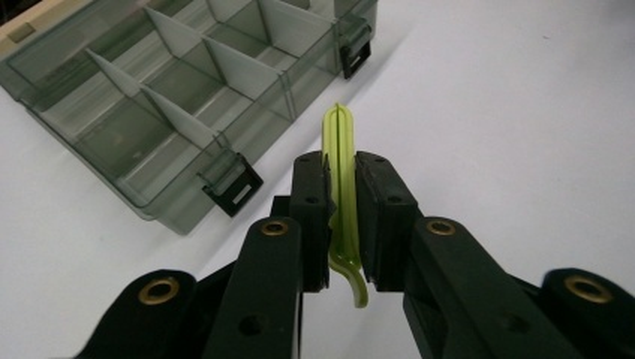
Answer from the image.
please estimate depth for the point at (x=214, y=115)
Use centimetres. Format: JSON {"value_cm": 21.6}
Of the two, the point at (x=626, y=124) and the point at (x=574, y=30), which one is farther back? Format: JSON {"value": "point at (x=574, y=30)"}
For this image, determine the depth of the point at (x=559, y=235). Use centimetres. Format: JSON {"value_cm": 15.5}
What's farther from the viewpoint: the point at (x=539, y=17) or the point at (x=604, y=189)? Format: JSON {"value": "point at (x=539, y=17)"}
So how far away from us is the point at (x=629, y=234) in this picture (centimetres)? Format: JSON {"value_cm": 15.2}
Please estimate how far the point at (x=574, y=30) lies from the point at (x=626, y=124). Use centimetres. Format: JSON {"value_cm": 8.3}
